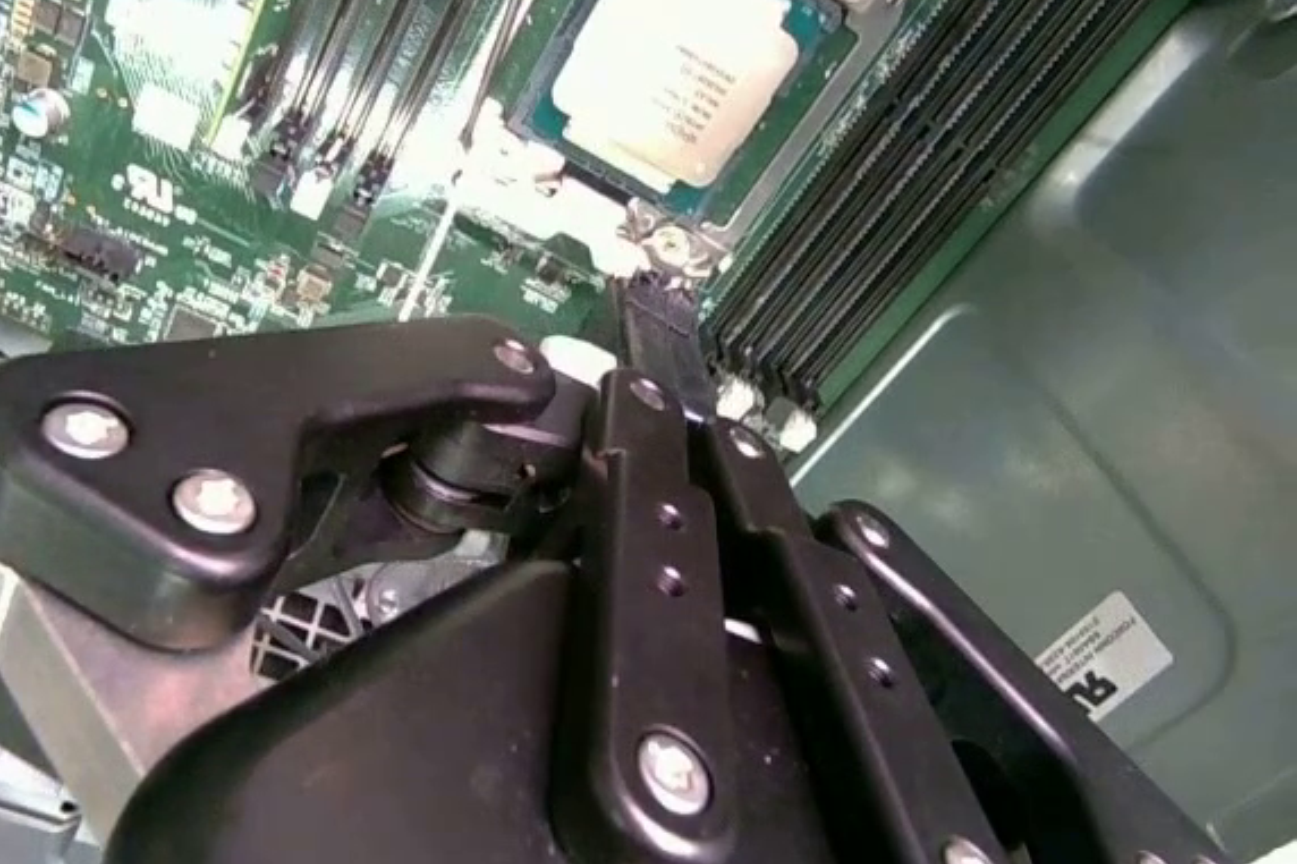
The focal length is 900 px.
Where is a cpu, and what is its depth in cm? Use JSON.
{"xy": [690, 55], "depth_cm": 19.1}
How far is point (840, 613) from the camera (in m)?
0.09
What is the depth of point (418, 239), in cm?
22.3
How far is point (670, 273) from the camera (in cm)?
22.2
